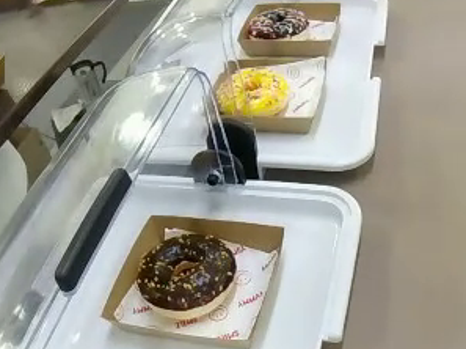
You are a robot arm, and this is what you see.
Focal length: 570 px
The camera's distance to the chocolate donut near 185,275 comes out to 51.7 cm.
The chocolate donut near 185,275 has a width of 9.1 cm.
